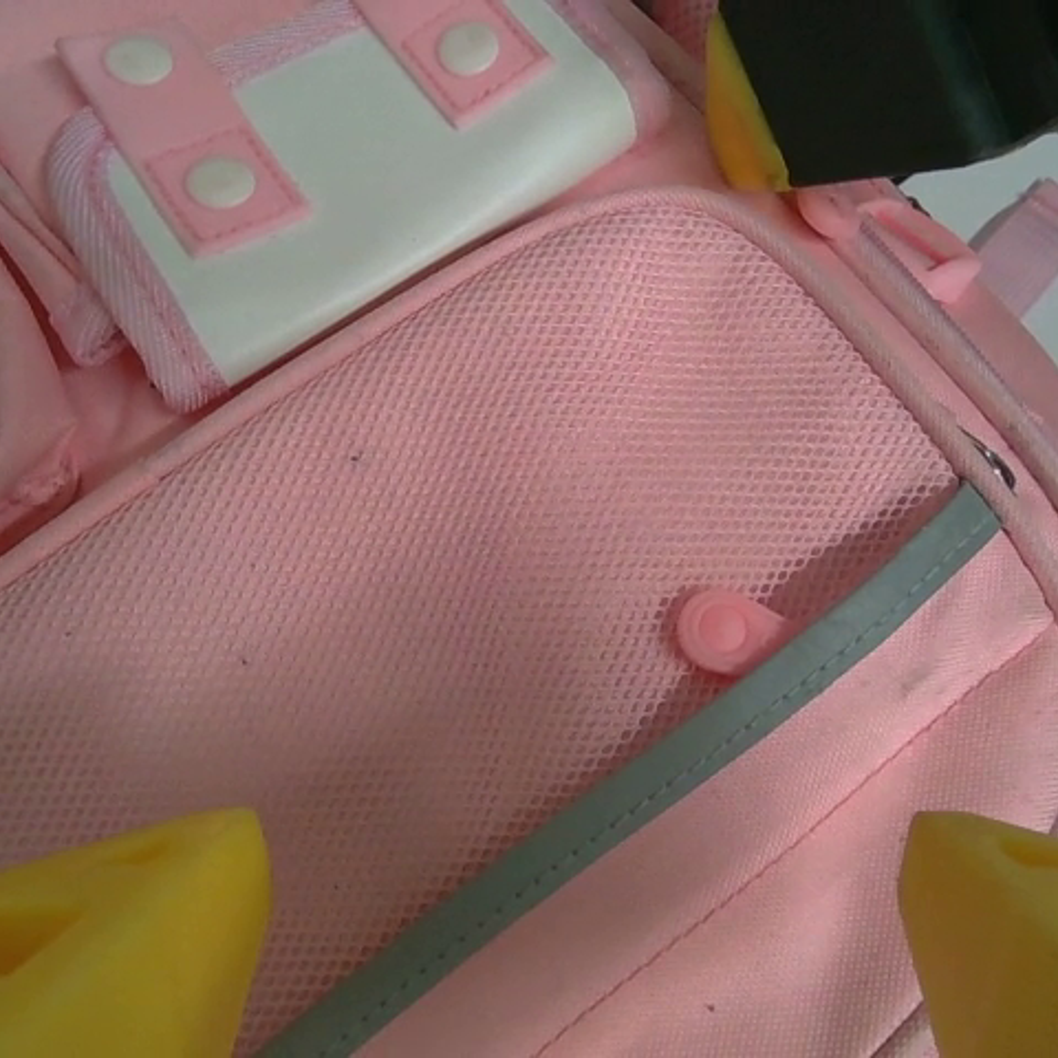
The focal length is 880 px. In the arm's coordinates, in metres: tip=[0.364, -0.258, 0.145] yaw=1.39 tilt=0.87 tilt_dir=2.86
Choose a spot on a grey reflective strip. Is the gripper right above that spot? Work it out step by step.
Grey reflective strip: at (754, 728)
Going straight down, the gripper lands at: (556, 864)
Error right in the picture ≈ 0.030 m
Error up in the picture ≈ 0.020 m
Picture right, in the arm's axes = (cos(yaw), sin(yaw)) = (cos(1.39), sin(1.39)) = (0.180, 0.984)
Picture up, in the arm's axes = (-sin(yaw), cos(yaw)) = (-0.984, 0.180)
Move = error right * picture right + error up * picture up = 0.030 * (0.180, 0.984) + 0.020 * (-0.984, 0.180) = (-0.014, 0.033) m
New position = tip + move = (0.364, -0.258) + (-0.014, 0.033) = (0.350, -0.225) m
Length of the move = sqrt((-0.014)^2 + 0.033^2) = 0.036 m
Lined up (within 0.02 m)? 0.036 >= 0.02, so no
